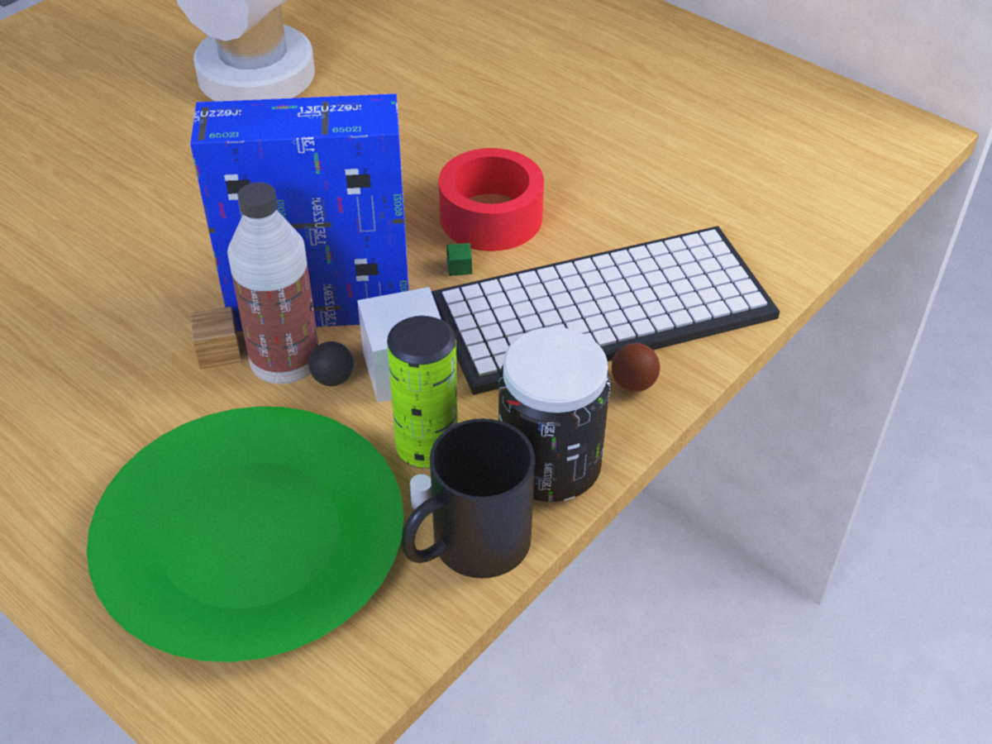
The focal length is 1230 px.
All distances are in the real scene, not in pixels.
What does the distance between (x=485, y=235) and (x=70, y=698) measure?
116.2cm

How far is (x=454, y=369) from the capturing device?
0.964 m

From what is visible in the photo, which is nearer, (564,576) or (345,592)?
(345,592)

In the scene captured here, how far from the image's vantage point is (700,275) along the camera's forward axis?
1.176 meters

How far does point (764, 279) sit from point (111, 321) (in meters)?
0.622

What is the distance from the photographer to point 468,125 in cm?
136.4

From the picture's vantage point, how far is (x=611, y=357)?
1.111 meters

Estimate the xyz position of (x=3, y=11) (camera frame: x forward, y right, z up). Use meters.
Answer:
(3.300, -1.320, 0.965)

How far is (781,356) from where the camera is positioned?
176.8 centimetres

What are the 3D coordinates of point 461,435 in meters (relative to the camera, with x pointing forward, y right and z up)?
(0.940, -0.026, -0.048)

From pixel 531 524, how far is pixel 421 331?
0.566ft

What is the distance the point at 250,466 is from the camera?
1.025m

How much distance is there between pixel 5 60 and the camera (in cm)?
144.6

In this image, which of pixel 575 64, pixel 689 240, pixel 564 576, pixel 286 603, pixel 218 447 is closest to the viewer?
pixel 286 603

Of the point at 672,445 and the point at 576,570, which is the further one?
the point at 576,570

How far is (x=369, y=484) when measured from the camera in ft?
3.290

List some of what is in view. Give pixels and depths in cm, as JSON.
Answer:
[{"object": "ball", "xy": [331, 364], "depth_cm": 106.5}]

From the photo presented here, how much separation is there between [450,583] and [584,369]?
0.195 meters
